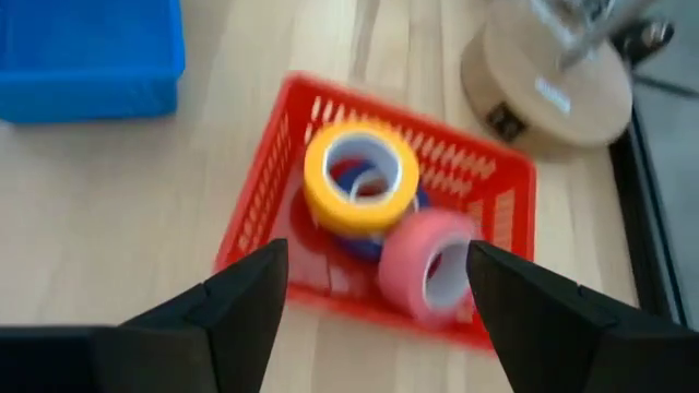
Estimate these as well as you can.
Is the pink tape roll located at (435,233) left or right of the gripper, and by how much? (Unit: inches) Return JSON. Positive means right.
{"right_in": 1.3}
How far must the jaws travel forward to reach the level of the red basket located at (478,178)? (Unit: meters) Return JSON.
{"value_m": 0.123}
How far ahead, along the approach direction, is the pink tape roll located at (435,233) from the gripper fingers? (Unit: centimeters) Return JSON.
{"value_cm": 6.6}
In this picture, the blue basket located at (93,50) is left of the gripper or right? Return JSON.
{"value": "left"}
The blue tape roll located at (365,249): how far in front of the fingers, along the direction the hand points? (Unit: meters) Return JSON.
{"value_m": 0.082}
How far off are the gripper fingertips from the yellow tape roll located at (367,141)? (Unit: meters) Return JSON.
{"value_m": 0.096}
